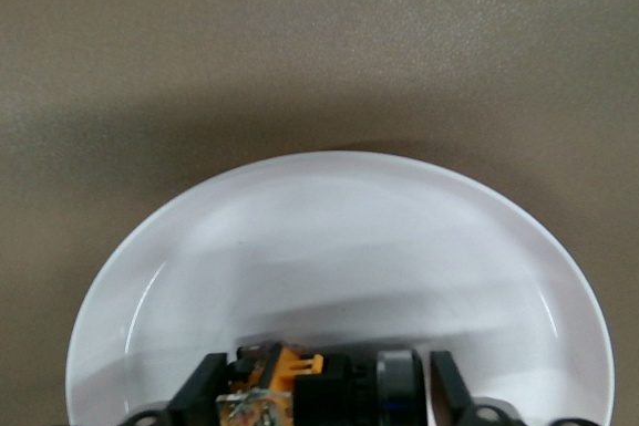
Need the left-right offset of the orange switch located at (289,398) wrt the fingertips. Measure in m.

left 0.011

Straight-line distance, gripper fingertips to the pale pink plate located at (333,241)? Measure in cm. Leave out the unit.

5.2

